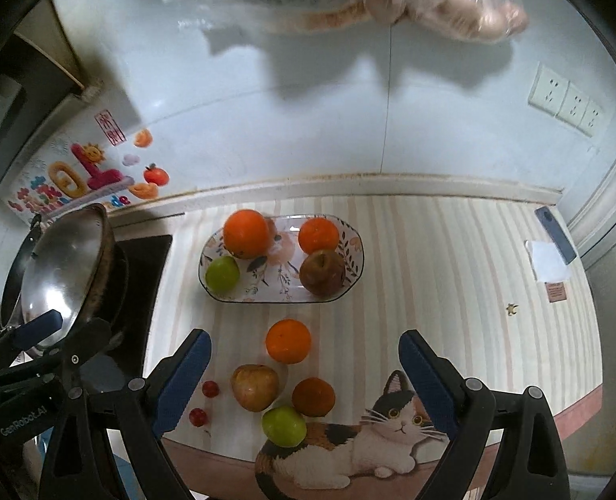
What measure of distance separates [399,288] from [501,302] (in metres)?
0.202

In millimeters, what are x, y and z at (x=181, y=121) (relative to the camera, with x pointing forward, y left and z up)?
(333, 208, 216)

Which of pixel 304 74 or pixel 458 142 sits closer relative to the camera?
pixel 304 74

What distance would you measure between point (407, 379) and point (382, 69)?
0.439 meters

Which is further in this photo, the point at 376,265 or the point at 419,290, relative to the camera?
the point at 376,265

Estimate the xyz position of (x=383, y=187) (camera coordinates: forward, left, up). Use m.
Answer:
(0.459, -0.146, 0.123)

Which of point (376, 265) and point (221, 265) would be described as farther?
point (376, 265)

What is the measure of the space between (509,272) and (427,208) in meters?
0.212

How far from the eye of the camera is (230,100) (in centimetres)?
31.3

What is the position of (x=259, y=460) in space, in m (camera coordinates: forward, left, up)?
(0.259, 0.069, -0.304)

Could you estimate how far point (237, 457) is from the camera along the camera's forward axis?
26.3 centimetres

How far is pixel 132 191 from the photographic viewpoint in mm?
463

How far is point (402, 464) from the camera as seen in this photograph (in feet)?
0.767

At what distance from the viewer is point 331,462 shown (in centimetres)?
25.2

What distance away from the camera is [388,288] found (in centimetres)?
37.8

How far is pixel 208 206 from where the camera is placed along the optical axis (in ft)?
1.663

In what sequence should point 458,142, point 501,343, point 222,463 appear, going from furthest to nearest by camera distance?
point 458,142 → point 501,343 → point 222,463

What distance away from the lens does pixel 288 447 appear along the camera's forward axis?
245 mm

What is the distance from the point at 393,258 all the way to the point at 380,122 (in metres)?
0.227

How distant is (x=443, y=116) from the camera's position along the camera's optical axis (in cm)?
31.9

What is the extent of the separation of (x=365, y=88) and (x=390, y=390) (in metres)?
0.433

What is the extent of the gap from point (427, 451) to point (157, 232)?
2.219 feet

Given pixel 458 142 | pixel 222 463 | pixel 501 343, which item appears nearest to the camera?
pixel 222 463
